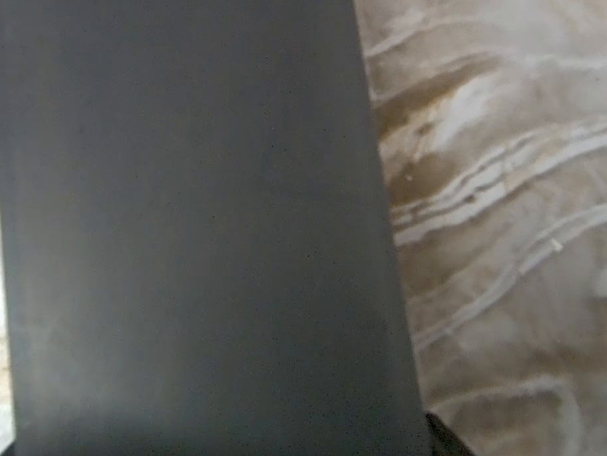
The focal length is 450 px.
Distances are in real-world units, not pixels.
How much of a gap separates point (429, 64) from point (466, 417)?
75 millimetres

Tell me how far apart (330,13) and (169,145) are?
0.05 m

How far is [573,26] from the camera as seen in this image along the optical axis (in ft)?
0.37

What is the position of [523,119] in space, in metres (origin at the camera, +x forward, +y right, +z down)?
(0.112, 0.051, -0.024)

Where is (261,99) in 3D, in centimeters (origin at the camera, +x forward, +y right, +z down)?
(9.5, -1.0, -2.6)

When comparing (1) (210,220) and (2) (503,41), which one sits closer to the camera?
(1) (210,220)

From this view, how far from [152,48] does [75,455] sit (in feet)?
0.25

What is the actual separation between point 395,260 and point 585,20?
0.07 metres

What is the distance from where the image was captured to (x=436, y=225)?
0.11 metres

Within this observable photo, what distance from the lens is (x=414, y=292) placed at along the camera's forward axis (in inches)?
4.23

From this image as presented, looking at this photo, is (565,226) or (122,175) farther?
(565,226)

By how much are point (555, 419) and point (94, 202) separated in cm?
10.9

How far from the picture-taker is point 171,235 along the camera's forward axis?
8.8cm

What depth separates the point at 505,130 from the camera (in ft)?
0.36

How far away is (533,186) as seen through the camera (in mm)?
112

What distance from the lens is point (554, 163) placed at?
0.11 m

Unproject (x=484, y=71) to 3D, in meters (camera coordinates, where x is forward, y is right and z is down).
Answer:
(0.111, 0.042, -0.035)

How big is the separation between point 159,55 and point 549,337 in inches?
4.11

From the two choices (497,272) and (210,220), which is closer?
(210,220)

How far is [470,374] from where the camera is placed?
4.27 inches

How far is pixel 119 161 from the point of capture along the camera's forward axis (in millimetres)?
87
